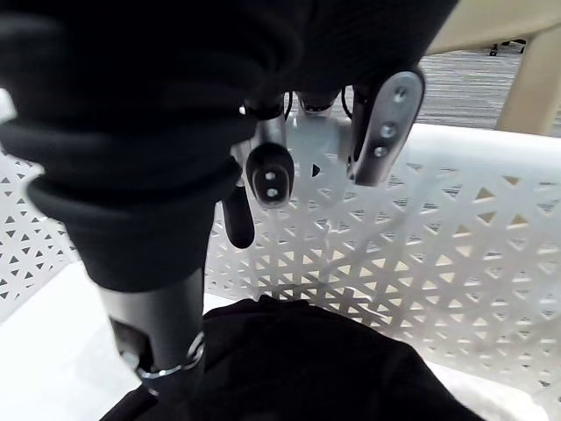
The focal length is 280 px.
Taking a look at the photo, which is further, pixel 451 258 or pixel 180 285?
pixel 451 258

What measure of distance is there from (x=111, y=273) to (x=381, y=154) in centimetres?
9.3

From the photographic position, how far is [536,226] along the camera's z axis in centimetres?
14.2

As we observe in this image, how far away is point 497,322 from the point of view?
191 millimetres

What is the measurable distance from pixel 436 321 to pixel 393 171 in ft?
0.43

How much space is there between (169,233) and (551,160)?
0.543 ft

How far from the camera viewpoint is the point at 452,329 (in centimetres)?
20.9

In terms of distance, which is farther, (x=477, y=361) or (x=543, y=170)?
(x=477, y=361)

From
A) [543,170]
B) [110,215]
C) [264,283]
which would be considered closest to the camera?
[110,215]

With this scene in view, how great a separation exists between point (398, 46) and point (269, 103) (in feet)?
0.18

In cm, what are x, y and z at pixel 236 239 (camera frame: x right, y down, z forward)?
(-1.8, 0.9, 16.3)

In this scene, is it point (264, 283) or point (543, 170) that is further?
point (264, 283)

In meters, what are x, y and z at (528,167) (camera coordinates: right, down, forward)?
(0.121, -0.026, 0.128)

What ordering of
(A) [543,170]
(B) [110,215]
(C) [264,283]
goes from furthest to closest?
1. (C) [264,283]
2. (A) [543,170]
3. (B) [110,215]

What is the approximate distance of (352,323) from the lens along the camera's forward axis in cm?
22.6

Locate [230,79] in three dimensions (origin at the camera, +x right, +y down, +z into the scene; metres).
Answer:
(-0.007, -0.028, 0.054)

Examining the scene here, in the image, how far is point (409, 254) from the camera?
7.19 inches

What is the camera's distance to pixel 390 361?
0.657 ft

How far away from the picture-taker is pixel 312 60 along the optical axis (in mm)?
72

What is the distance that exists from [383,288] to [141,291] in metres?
0.18

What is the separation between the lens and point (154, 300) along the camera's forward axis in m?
0.07

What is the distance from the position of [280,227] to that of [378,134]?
0.394 feet

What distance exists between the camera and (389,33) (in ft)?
0.22
